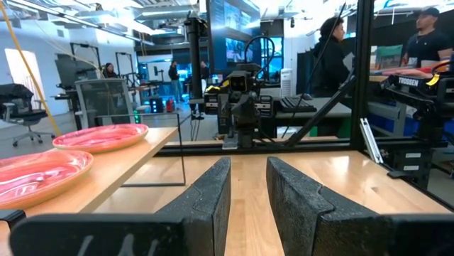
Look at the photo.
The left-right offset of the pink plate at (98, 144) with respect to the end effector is 22.2cm to the left.
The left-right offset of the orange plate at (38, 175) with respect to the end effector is 25.4cm to the left.
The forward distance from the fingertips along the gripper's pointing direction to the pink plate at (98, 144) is 24.2cm.
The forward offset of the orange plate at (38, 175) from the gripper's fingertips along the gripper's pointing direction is 15.6cm.
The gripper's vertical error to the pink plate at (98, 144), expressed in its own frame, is 9.3cm down.
